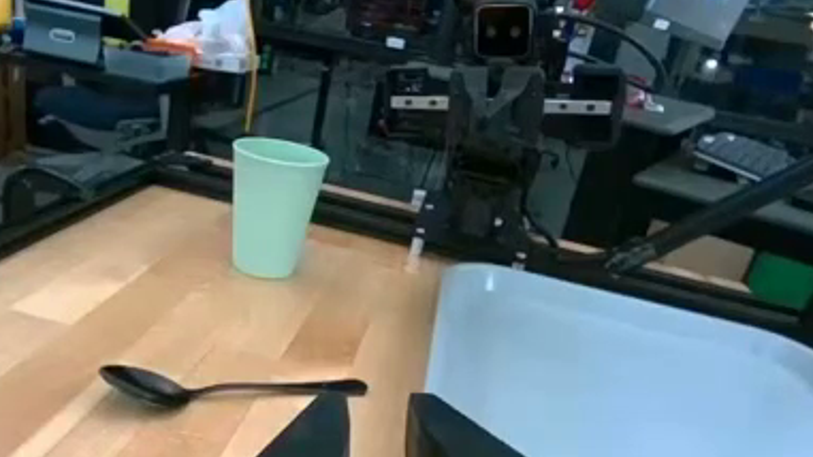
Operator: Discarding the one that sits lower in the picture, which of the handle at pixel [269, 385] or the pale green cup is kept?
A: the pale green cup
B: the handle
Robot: A
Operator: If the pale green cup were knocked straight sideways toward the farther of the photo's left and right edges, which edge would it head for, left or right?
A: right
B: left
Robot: A
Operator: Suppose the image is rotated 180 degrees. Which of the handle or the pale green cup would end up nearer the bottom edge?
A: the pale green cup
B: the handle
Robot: A
